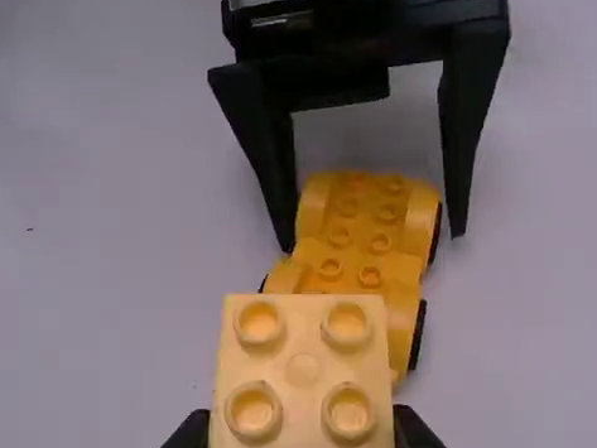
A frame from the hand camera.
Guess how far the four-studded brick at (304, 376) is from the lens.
The four-studded brick at (304, 376) lies at roughly 9.2 cm from the camera.
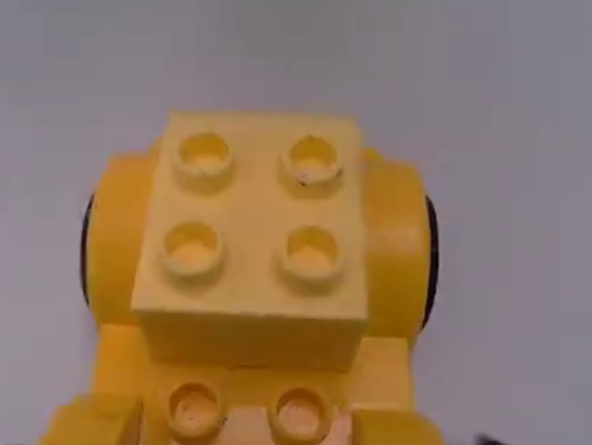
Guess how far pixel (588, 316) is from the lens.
Pixel (588, 316) lies at roughly 11.7 cm from the camera.
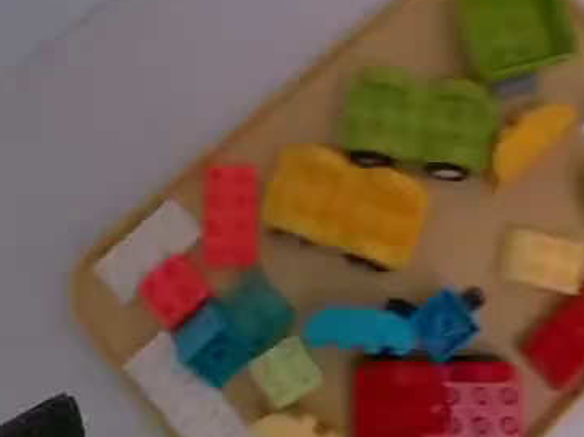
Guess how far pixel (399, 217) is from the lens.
Pixel (399, 217) lies at roughly 37.5 cm from the camera.
